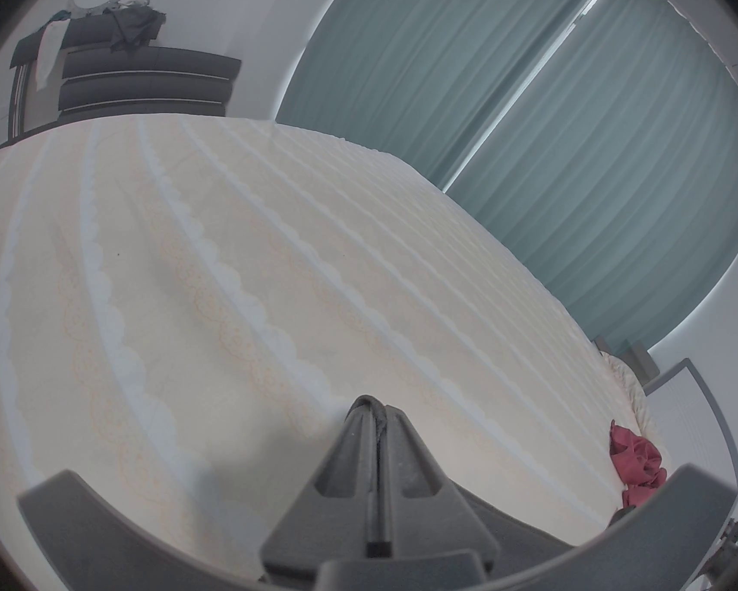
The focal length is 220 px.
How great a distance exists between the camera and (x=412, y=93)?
108.9cm

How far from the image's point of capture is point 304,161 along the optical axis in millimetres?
355

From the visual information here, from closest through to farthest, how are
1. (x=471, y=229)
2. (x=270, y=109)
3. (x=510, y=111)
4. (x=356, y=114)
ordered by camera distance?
(x=471, y=229), (x=510, y=111), (x=356, y=114), (x=270, y=109)

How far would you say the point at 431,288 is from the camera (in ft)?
0.885

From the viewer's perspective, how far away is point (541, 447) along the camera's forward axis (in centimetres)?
17.4

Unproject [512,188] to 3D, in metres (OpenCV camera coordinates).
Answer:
(0.808, -0.605, 1.054)

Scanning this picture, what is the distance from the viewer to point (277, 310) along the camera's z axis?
142 mm

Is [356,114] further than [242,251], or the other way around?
[356,114]

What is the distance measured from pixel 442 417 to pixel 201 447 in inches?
5.94

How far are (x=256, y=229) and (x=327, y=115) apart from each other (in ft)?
6.035

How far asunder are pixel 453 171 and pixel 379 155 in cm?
62.1

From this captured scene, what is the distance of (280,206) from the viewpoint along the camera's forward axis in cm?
22.4

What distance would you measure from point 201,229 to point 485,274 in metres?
0.474

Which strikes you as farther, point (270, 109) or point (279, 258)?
point (270, 109)

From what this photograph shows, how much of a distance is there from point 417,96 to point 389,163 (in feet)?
2.683

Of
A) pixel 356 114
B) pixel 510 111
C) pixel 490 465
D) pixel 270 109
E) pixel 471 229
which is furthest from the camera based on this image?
pixel 270 109

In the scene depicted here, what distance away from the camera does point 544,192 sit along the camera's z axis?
969 mm

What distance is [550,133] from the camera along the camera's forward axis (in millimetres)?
820

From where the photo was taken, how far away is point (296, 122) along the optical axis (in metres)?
1.586

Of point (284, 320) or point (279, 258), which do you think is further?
point (279, 258)

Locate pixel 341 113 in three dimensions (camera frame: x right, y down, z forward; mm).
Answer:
(-215, -1339, 1373)

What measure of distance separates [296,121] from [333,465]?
2.256 metres

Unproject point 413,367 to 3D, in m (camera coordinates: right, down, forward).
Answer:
(0.035, 0.056, 0.169)
